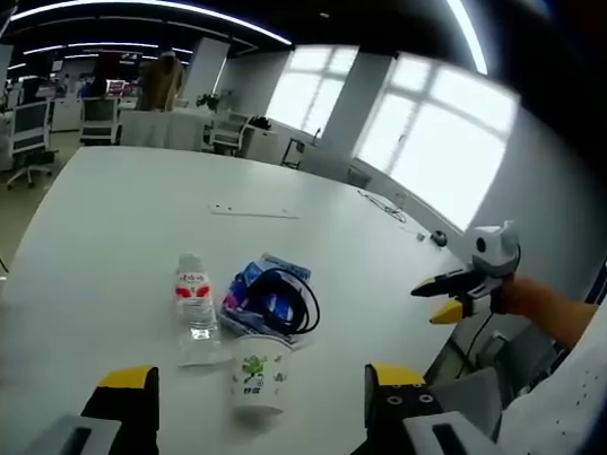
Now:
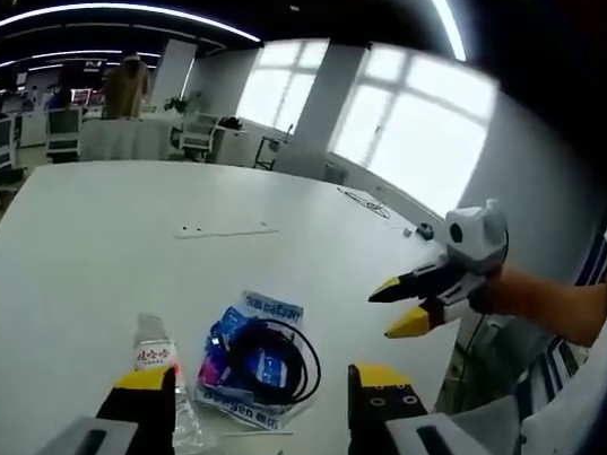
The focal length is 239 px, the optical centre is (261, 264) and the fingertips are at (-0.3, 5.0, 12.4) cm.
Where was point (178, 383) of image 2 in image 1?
[208, 299]
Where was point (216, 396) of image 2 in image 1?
[235, 319]
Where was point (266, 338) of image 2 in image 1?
[279, 287]
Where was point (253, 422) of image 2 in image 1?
[262, 336]
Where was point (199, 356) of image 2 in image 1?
[224, 291]
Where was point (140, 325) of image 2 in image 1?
[181, 263]
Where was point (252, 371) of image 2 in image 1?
[266, 305]
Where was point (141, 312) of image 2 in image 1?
[181, 255]
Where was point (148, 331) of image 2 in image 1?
[187, 266]
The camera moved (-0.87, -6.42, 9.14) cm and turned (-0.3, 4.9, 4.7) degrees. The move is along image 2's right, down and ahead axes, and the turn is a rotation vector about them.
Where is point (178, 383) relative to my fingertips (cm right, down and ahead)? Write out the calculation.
Same point in image 1: (208, 299)
Lens distortion: too large to triangulate
Depth ≈ 19.4 cm
Right of the camera ≈ -7.9 cm
Down from the camera ≈ 11.2 cm
From the fingertips = (right, down, depth) − fingertips = (-7.9, 11.2, 19.4) − (-0.3, 5.0, 12.4) = (-7.6, 6.2, 7.0) cm
Between the fingers? no
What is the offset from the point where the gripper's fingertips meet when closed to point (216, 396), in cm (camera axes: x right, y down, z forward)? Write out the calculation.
Same point in image 1: (235, 319)
Lens distortion: too large to triangulate
Depth ≈ 22.1 cm
Right of the camera ≈ -4.8 cm
Down from the camera ≈ 14.1 cm
From the fingertips = (right, down, depth) − fingertips = (-4.8, 14.1, 22.1) − (-0.3, 5.0, 12.4) = (-4.5, 9.1, 9.7) cm
Between the fingers? no
